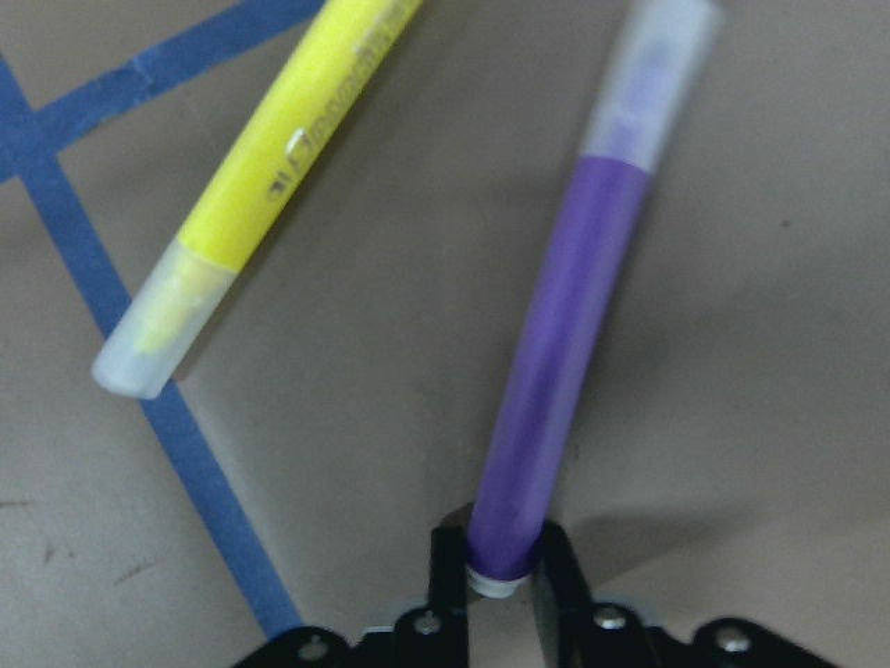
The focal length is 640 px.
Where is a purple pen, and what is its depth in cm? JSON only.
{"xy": [665, 41], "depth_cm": 13.7}
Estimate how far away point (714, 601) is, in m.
0.15
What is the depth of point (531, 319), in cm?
13.9
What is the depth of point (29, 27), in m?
0.14
